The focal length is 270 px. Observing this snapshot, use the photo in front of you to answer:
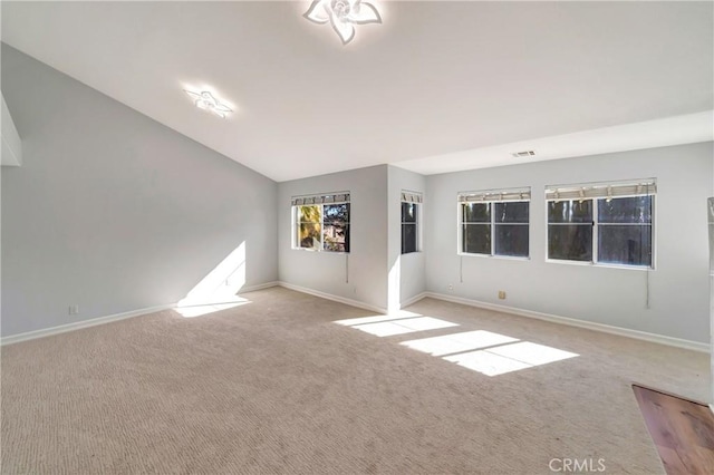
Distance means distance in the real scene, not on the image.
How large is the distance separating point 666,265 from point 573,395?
2471mm

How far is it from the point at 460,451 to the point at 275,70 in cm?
374

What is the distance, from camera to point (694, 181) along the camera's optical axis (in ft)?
10.4

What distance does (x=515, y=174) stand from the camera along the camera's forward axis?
4.42 m

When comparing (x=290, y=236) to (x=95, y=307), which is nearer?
(x=95, y=307)

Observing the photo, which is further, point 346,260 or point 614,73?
point 346,260

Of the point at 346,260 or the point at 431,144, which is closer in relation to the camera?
the point at 431,144

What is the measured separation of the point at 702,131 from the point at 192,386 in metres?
5.77

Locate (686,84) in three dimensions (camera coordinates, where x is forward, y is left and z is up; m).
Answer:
(2.19, -2.70, 1.26)

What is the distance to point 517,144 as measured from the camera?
3.42 meters

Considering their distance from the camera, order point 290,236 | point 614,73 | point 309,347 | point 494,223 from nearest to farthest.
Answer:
point 614,73
point 309,347
point 494,223
point 290,236

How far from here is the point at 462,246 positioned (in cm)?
512

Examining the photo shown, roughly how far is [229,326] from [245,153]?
3.23m

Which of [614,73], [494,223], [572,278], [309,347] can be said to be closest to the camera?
[614,73]

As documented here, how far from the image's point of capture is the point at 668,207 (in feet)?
10.9

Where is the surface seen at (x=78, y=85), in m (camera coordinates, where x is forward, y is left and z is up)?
(3.85, 4.02, 2.20)

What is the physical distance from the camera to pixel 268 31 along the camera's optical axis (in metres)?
2.46

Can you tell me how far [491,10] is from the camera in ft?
6.29

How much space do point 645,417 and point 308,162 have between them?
5.14 m

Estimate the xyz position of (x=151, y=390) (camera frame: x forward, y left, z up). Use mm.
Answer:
(2387, 1841, -1372)

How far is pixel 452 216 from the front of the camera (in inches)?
202

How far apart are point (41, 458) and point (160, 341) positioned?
5.84ft

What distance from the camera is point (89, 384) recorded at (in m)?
2.49
